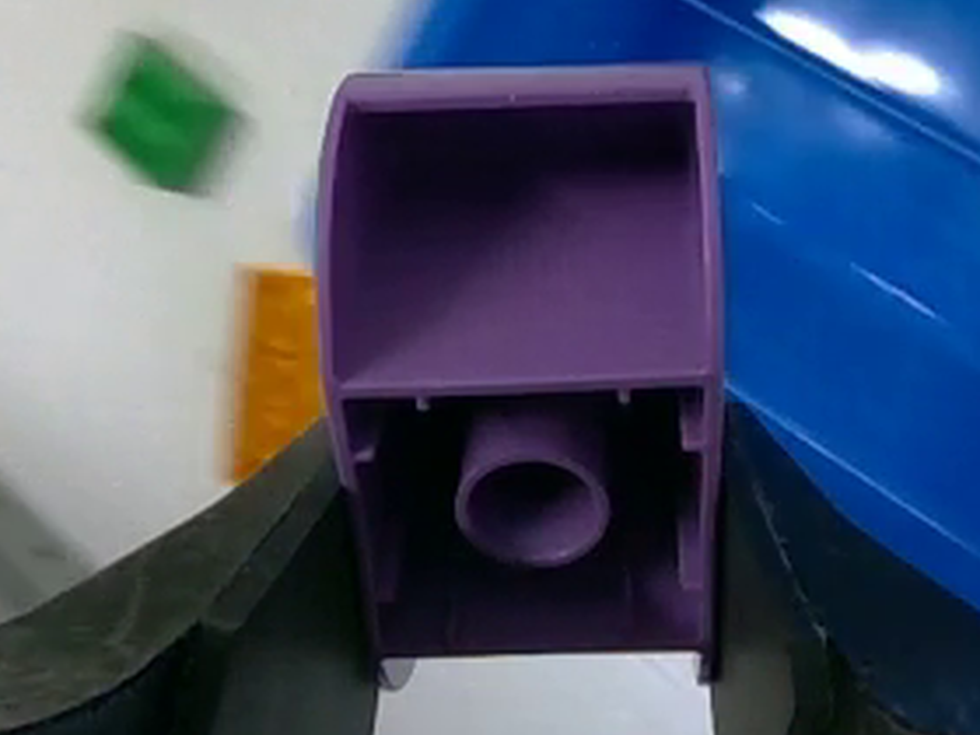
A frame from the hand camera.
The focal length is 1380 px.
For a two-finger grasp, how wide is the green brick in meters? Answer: 0.043 m
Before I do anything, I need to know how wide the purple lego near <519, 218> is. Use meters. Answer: 0.032 m
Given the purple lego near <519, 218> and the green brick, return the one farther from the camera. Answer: the green brick
